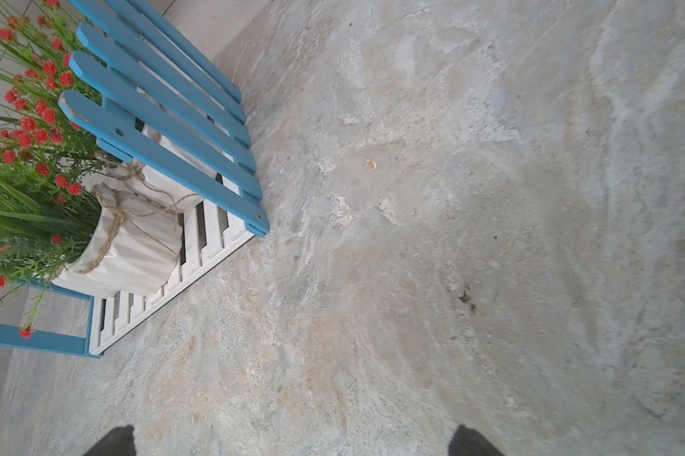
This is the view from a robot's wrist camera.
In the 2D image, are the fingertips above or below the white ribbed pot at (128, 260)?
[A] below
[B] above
[A]
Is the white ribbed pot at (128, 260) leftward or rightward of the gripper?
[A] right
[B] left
[B]
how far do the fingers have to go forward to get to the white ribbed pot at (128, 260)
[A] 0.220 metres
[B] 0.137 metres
[A]
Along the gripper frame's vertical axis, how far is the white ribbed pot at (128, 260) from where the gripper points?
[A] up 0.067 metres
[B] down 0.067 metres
[B]
